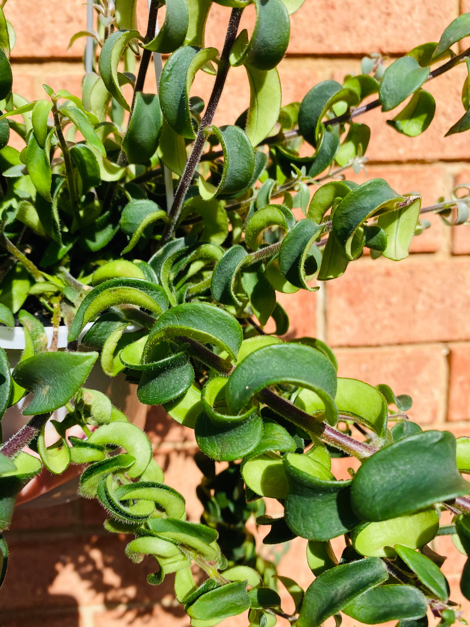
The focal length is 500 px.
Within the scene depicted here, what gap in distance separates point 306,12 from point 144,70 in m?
0.32

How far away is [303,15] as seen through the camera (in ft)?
1.68

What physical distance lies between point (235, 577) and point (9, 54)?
1.05ft

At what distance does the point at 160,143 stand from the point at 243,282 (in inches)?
3.5

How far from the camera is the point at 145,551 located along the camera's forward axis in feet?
0.77

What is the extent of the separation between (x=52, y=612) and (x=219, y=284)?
570mm

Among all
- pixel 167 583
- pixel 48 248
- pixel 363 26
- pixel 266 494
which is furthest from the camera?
pixel 167 583

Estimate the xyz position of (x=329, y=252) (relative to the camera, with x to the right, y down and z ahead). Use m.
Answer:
(0.05, -0.03, 0.25)

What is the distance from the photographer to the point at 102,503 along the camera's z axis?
0.22 meters

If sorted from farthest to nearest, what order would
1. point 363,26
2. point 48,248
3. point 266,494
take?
point 363,26, point 48,248, point 266,494

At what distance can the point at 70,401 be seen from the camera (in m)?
0.23

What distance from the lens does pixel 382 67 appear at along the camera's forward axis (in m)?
0.38

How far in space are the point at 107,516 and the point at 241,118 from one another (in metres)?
0.49

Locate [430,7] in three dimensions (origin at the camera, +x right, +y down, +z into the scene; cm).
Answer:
(21, -32, 52)

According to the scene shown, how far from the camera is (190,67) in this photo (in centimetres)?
22

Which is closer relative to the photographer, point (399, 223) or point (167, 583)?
point (399, 223)

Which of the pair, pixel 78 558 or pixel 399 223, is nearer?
pixel 399 223

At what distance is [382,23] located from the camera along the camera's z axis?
1.71 feet

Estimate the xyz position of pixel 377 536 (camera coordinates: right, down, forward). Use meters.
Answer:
(0.06, 0.09, 0.20)

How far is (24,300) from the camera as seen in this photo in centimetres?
30

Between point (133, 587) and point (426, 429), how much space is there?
1.39ft

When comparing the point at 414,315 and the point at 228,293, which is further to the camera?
the point at 414,315

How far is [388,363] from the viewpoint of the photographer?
0.60 m
